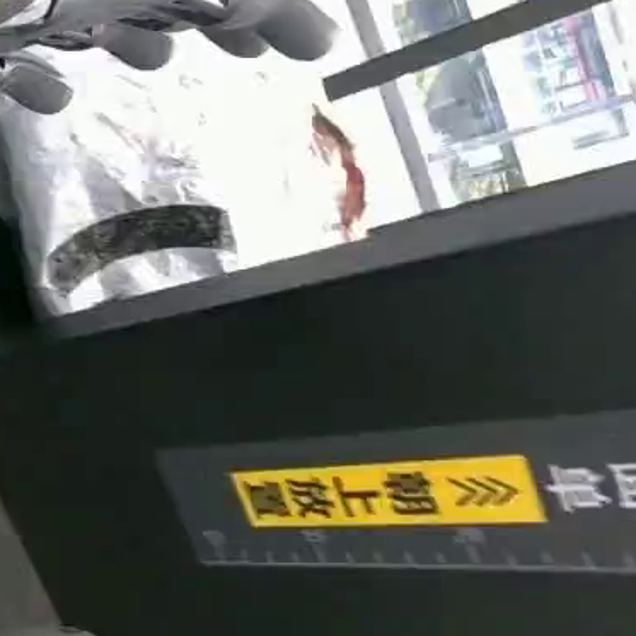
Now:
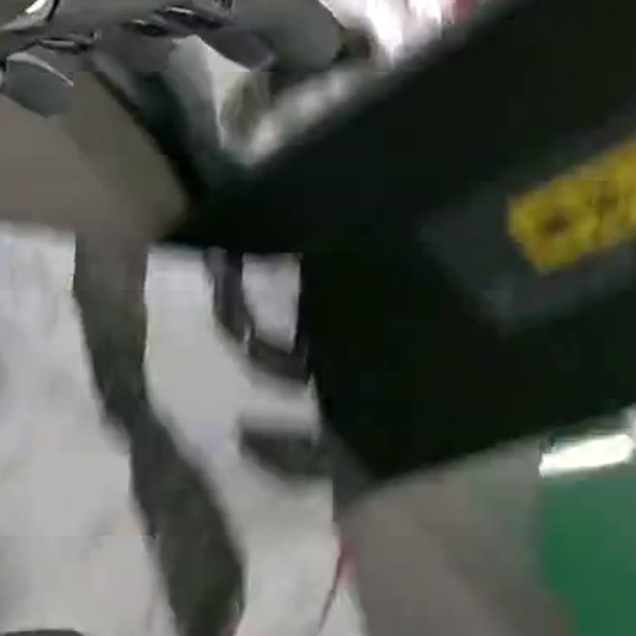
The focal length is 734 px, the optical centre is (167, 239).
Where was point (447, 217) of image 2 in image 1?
[182, 455]
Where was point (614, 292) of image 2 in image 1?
[304, 575]
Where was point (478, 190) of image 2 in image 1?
[211, 443]
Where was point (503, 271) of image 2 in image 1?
[219, 520]
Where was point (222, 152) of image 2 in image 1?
[40, 297]
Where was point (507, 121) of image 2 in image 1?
[244, 396]
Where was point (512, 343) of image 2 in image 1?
[215, 583]
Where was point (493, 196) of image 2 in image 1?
[222, 454]
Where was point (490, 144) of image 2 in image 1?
[227, 409]
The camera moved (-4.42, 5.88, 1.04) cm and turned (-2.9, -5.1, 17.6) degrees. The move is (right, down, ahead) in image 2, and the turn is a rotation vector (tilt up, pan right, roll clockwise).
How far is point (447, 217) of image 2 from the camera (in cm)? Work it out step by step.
Same point in image 1: (182, 455)
Lens distortion: small
Without the rotation = (182, 455) rotated by (2.9, 5.1, -17.6) degrees = (305, 393)
Shift in y = 393 − 217 = 176 px
Pixels from centre = 393 − 239 = 154 px
Depth = (focal length × move down − pixels from centre × move ahead) / shift = (734 × 5.88 − 154 × 1.04) / 176 = (4315.92 − 160.16) / 176 = 4155.76 / 176 = 23.6 cm
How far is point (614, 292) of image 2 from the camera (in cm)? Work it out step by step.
Same point in image 1: (304, 575)
Lens distortion: small
Without the rotation = (304, 575) rotated by (2.9, 5.1, -17.6) degrees = (460, 473)
Shift in y = 473 − 292 = 181 px
Pixels from centre = 473 − 239 = 234 px
Depth = (focal length × move down − pixels from centre × move ahead) / shift = (734 × 5.88 − 234 × 1.04) / 181 = (4315.92 − 243.36) / 181 = 4072.56 / 181 = 22.5 cm
